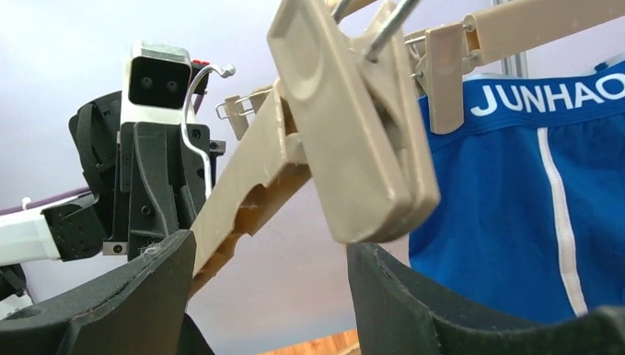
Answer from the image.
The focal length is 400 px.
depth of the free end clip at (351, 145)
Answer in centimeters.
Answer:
roughly 7.2 cm
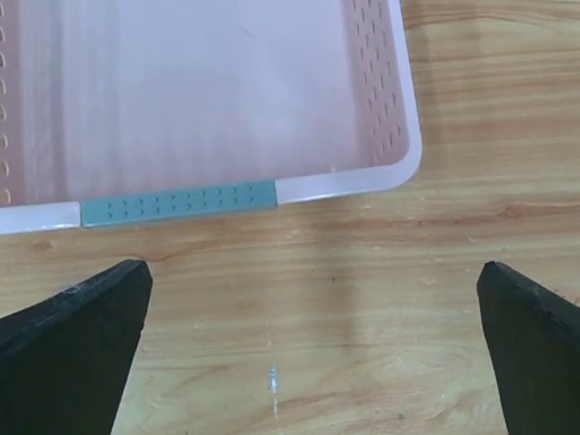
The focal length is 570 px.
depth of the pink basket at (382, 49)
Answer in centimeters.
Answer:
roughly 26.6 cm
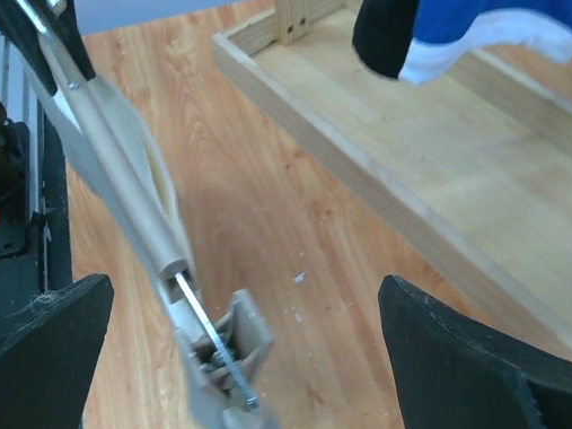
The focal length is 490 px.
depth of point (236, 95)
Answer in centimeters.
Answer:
roughly 63.6 cm
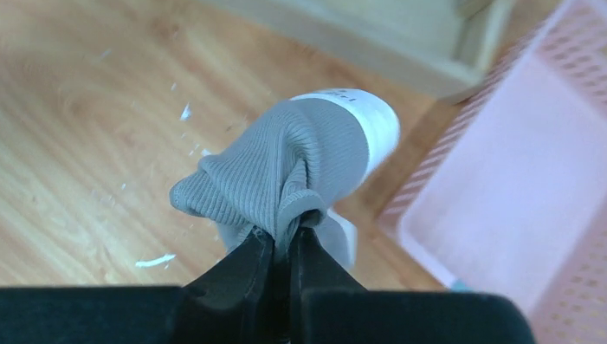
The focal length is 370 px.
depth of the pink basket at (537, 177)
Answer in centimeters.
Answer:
roughly 39.7 cm
